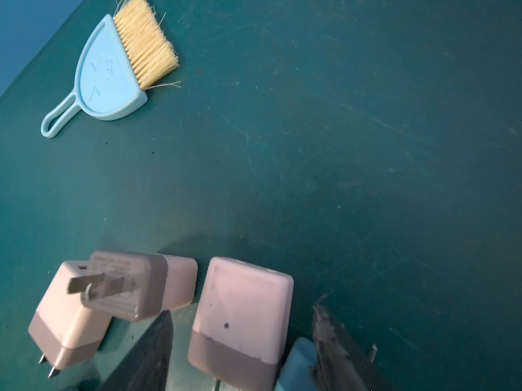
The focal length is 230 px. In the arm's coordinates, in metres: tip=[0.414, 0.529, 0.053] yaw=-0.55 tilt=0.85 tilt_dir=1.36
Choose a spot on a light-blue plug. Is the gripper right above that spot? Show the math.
Light-blue plug: at (296, 377)
Going straight down, the gripper lands at: (238, 328)
Gap right in the image ≈ 0.022 m
Gap up in the image ≈ -0.015 m
Image right, in the arm's axes = (cos(yaw), sin(yaw)) = (cos(-0.55), sin(-0.55)) = (0.853, -0.523)
Image up, in the arm's axes = (-sin(yaw), cos(yaw)) = (0.523, 0.853)
Move = gap right × image right + gap up × image up = 0.022 × (0.853, -0.523) + (-0.015) × (0.523, 0.853) = (0.011, -0.024) m
Target = tip + move = (0.414, 0.529) + (0.011, -0.024) = (0.425, 0.505) m
Length of the move = √(0.011² + (-0.024)²) = 0.026 m
Lined up (within 0.02 m)? 0.026 ≥ 0.02, so no
